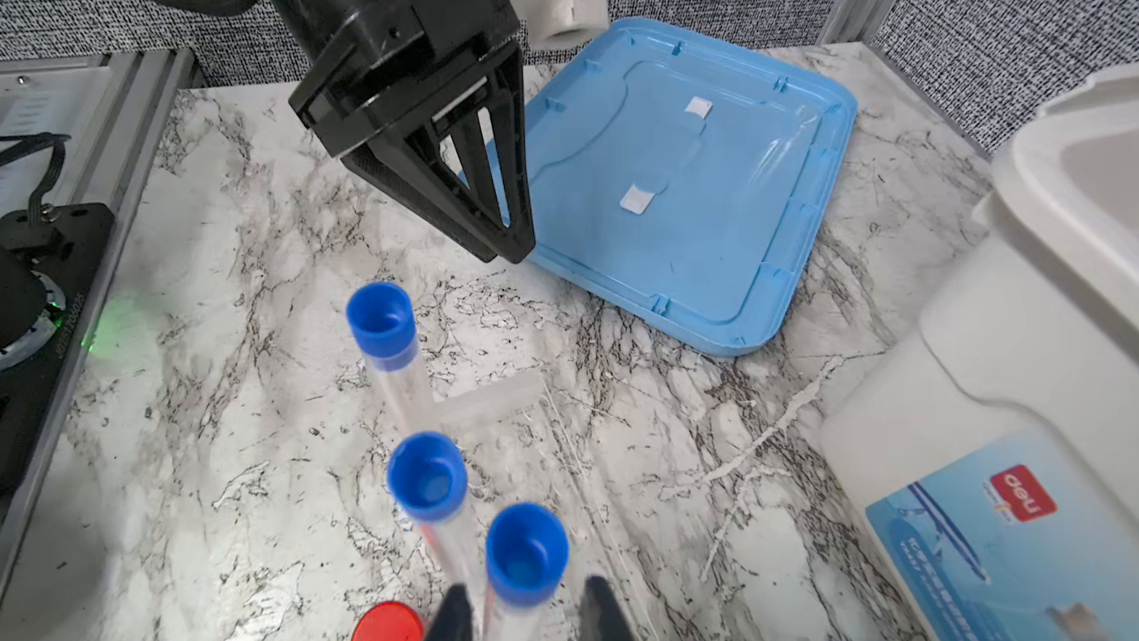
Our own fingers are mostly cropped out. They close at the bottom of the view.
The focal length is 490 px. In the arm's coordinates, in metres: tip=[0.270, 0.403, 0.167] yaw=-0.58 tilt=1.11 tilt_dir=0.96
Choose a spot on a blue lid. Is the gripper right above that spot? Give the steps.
Blue lid: pixel (544, 547)
Going straight down, the gripper lands at: (512, 610)
Offset right in the picture ≈ 0.006 m
Offset up in the picture ≈ 0.006 m
Picture right, in the arm's axes = (cos(yaw), sin(yaw)) = (cos(-0.58), sin(-0.58)) = (0.836, -0.548)
Picture up, in the arm's axes = (-sin(yaw), cos(yaw)) = (0.548, 0.836)
Move = offset right × picture right + offset up × picture up = 0.006 × (0.836, -0.548) + 0.006 × (0.548, 0.836) = (0.008, 0.002) m
Target = tip + move = (0.270, 0.403) + (0.008, 0.002) = (0.278, 0.405) m
Length of the move = √(0.008² + 0.002²) = 0.008 m
Lined up (within 0.02 m)? 0.008 < 0.02, so yes
